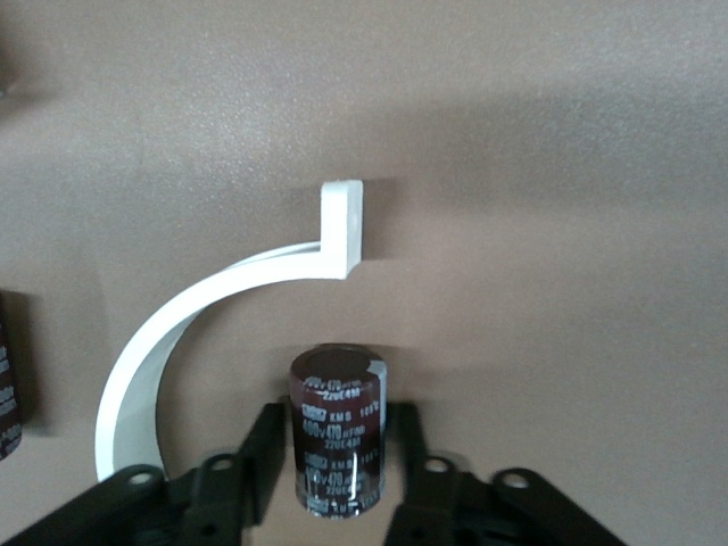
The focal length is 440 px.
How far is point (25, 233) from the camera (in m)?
0.151
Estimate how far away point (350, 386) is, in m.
0.129
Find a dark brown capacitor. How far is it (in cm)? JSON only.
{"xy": [338, 430], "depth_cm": 13.0}
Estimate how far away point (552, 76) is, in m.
0.120
